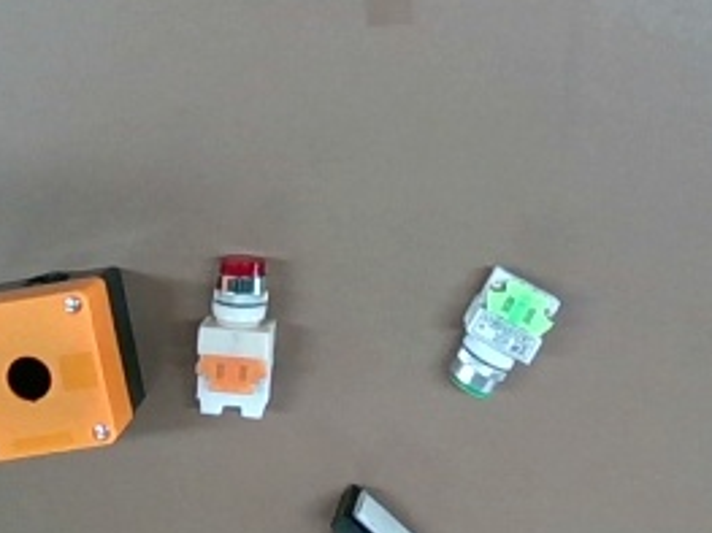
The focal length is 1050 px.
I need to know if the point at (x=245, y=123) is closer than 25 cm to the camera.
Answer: Nope.
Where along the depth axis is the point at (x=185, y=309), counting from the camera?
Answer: Around 56.3 cm.
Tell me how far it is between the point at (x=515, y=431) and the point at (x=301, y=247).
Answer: Around 15.3 cm.
